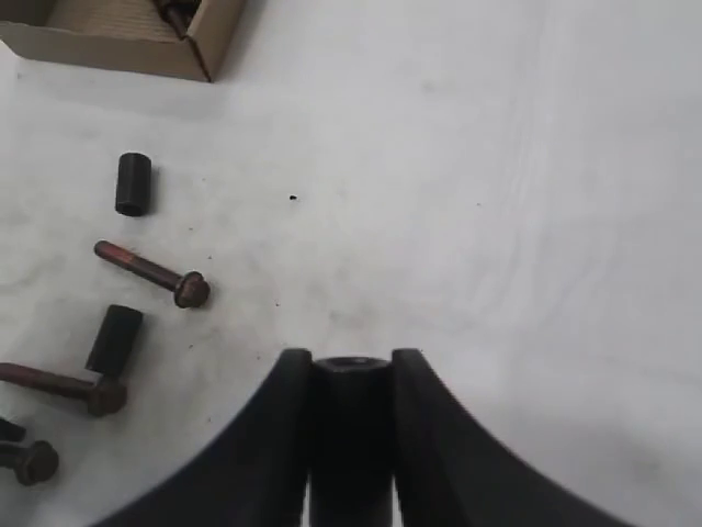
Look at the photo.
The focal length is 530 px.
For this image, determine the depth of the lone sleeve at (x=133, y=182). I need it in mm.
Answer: 312 mm
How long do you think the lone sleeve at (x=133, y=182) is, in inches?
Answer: 1.5 in
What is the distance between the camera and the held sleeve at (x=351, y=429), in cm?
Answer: 10.2 cm
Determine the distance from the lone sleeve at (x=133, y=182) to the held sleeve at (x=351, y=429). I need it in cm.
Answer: 25.4 cm
